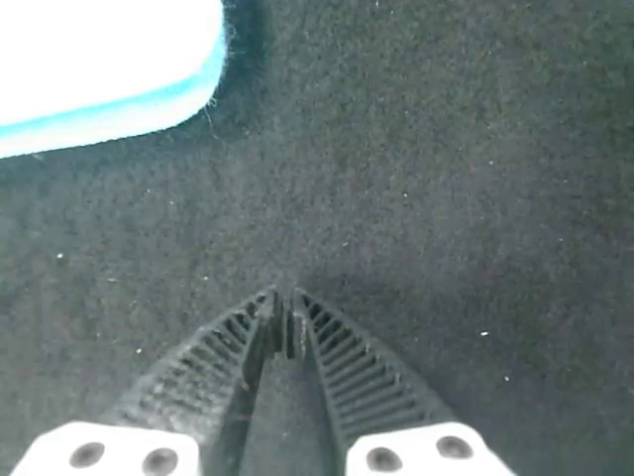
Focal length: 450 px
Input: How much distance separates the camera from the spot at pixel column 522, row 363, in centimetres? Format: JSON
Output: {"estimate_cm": 14.4}
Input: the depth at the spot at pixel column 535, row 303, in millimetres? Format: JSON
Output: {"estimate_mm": 145}
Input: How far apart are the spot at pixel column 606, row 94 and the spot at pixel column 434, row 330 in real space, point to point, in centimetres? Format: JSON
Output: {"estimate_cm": 9.7}
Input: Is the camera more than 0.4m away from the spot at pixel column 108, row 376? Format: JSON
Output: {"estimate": false}
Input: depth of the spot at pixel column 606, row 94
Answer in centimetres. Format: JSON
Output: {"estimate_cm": 14.9}
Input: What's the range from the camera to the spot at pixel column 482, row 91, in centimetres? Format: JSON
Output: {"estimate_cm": 15.1}
